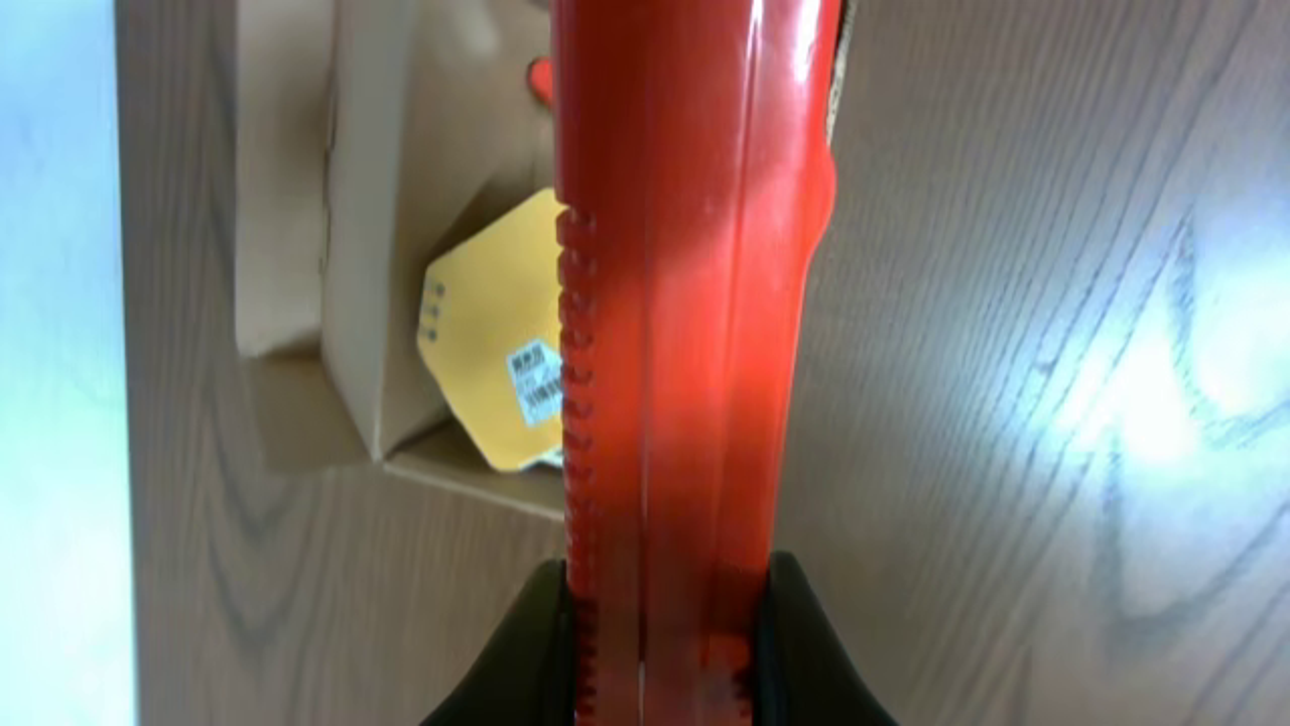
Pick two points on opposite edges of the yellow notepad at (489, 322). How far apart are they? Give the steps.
Real size ≈ 8.1 cm
Edge pixels: (489, 228), (489, 462)
Apparent size = 462 − 228 = 234 px
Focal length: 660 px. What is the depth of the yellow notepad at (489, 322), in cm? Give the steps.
Distance = focal length × real size ÷ apparent size = 660 × 8.1 ÷ 234 = 22.8 cm
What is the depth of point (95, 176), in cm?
37.1
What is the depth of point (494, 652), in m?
0.067
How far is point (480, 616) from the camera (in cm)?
37.6
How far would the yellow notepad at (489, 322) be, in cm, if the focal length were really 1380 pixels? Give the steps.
Distance = focal length × real size ÷ apparent size = 1380 × 8.1 ÷ 234 = 47.8 cm
